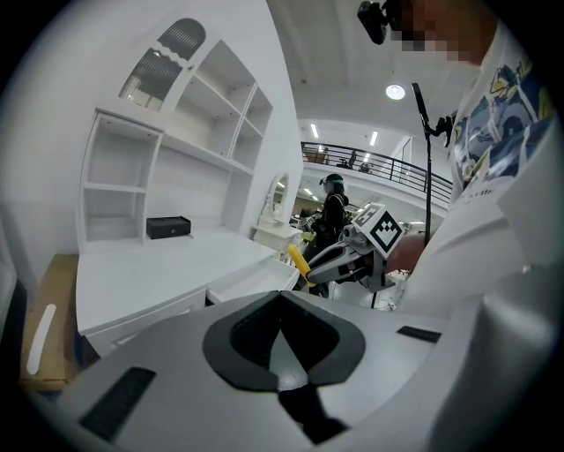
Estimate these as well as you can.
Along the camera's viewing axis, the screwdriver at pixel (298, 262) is 0.24 meters out.
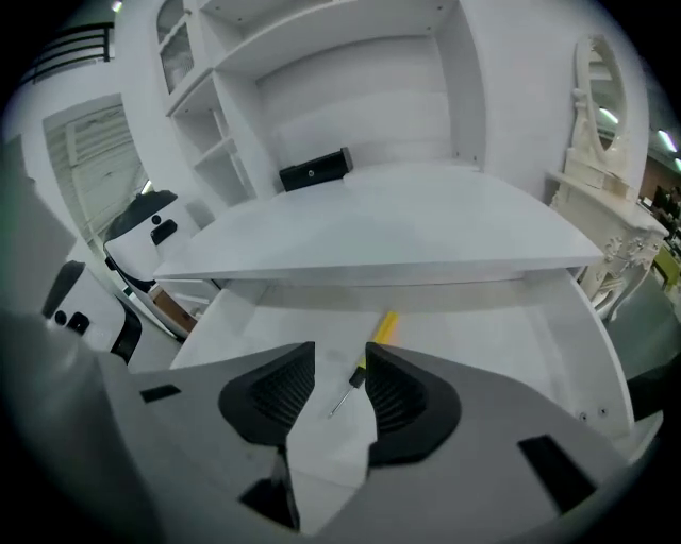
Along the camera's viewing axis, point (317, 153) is 0.56 meters out.
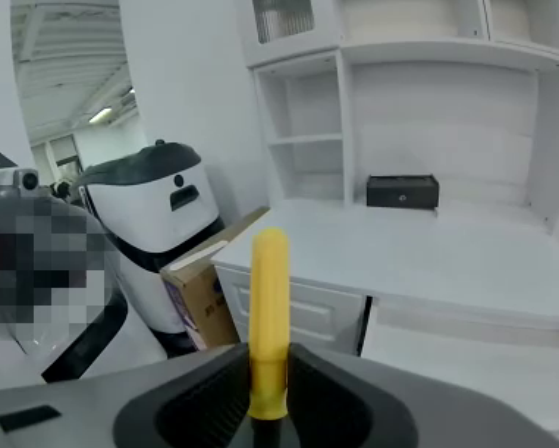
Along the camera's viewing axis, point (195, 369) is 0.07 meters out.
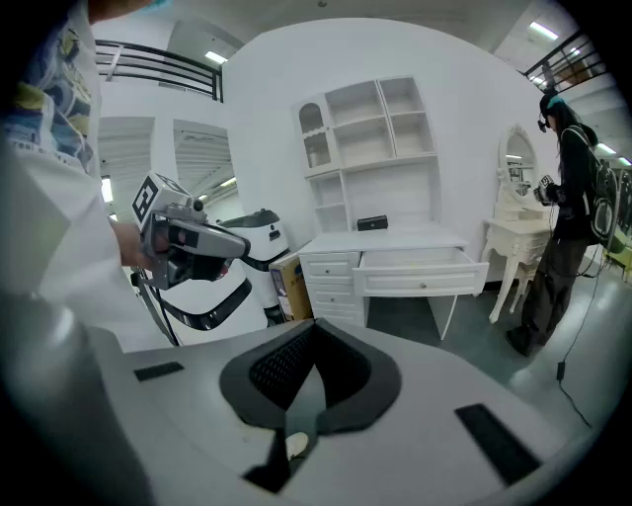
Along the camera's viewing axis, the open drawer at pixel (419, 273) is 0.53 meters out.
